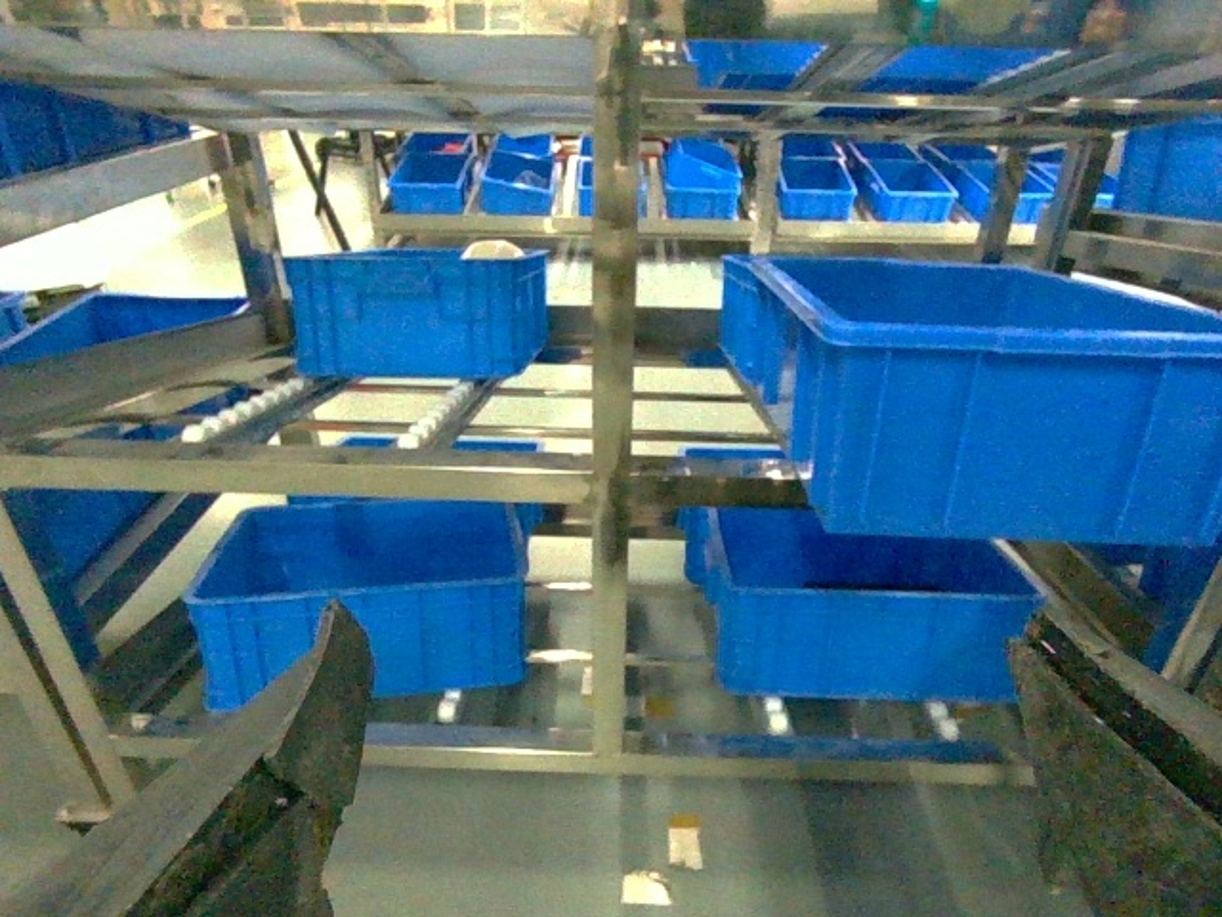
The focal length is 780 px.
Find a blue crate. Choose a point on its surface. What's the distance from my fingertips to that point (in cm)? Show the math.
Where the fingertips would meet: at (694, 650), depth: about 10.0 cm
Blue crate: at (426, 314), depth: about 101.9 cm
Ahead = object depth - fingertip depth = 101.9 - 10.0 = 91.9 cm
Right of the fingertips: about -27.3 cm
Down from the fingertips: about -23.6 cm
Distance = sqrt(ahead^2 + right^2 + down^2) = sqrt(91.9^2 + (-27.3)^2 + (-23.6)^2) = 98.7 cm
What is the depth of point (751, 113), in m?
0.99
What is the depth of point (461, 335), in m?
1.03
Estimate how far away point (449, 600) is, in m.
0.99
